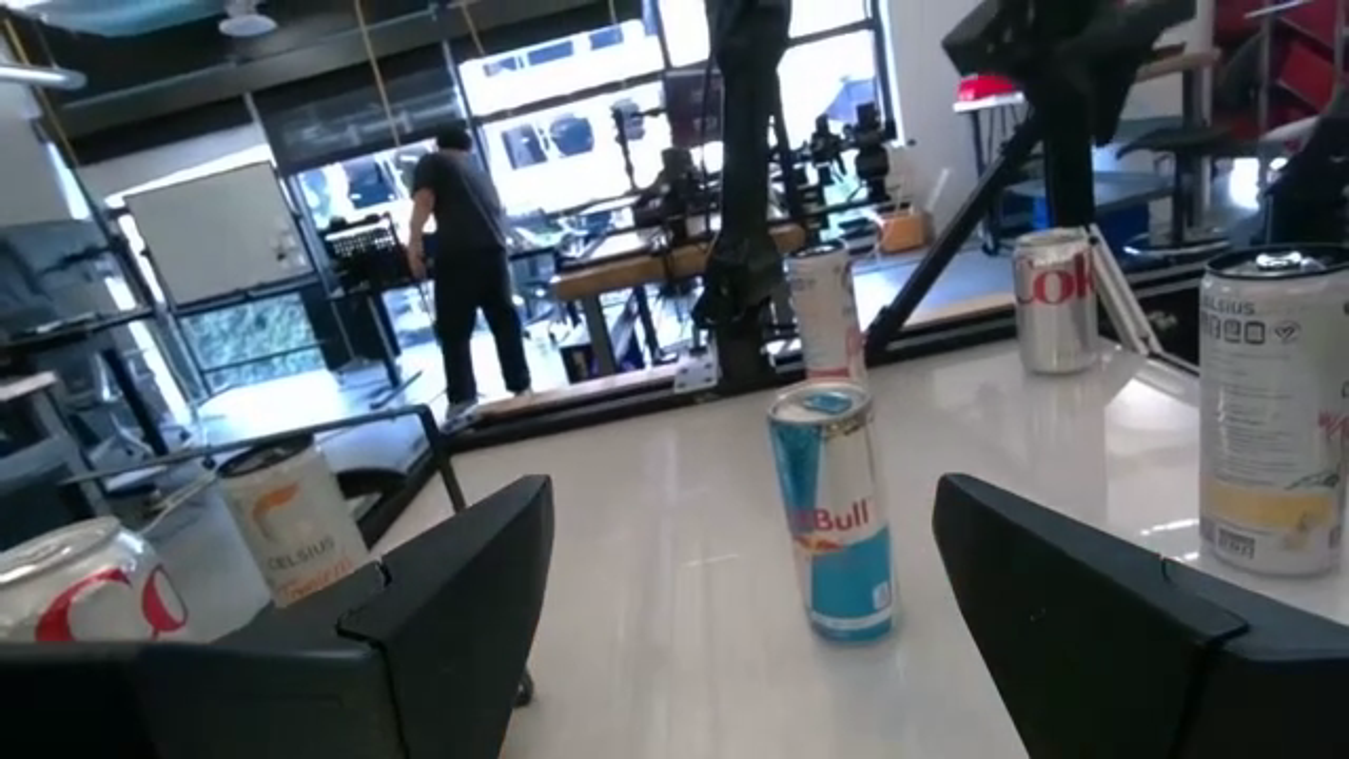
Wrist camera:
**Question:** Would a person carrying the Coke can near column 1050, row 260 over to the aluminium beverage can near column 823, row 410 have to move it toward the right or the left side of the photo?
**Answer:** left

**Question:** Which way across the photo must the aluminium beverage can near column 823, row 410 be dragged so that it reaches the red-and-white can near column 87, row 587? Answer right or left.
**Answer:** left

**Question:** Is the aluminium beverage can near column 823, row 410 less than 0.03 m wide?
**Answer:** nope

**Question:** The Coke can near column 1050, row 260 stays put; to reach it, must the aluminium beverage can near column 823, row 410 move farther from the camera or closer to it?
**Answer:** farther

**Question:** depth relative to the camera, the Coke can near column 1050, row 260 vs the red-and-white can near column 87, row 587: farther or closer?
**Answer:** farther

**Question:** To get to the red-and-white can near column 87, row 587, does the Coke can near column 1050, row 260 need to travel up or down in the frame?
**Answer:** down

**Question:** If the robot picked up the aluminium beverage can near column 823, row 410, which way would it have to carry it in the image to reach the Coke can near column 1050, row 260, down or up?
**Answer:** up

